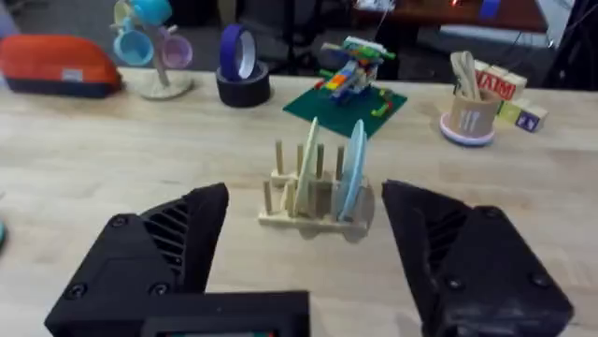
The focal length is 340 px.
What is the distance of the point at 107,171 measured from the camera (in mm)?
483

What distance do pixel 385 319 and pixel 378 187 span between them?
17.3 cm

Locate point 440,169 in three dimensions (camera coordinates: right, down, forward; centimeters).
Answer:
(19.1, 0.9, 47.6)

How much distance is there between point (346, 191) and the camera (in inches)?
14.00

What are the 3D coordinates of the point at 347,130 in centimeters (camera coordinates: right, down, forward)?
(7.0, -5.2, 54.3)

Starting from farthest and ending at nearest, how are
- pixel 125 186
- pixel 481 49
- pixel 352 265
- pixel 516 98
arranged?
pixel 481 49 → pixel 516 98 → pixel 125 186 → pixel 352 265

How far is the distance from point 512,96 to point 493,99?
0.304ft

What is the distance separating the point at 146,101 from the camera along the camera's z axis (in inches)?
24.43

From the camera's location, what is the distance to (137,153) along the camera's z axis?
51.0cm

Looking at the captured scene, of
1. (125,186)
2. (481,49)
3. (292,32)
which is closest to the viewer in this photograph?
(125,186)

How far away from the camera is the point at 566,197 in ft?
1.428

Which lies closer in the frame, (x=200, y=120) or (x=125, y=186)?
(x=125, y=186)

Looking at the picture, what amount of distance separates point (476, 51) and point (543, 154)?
95.53 inches

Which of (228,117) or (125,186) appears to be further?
(228,117)

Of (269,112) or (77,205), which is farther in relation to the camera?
(269,112)

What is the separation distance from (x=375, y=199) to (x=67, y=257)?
364 millimetres

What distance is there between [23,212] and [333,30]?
5.981 ft

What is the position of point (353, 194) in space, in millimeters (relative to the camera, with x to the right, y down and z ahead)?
(49, 30, 333)

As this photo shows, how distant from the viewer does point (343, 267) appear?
0.367m

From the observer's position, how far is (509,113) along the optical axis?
21.70 inches

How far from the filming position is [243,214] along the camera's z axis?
422mm

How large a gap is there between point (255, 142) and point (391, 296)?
29.6 cm

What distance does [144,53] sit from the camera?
57.2cm
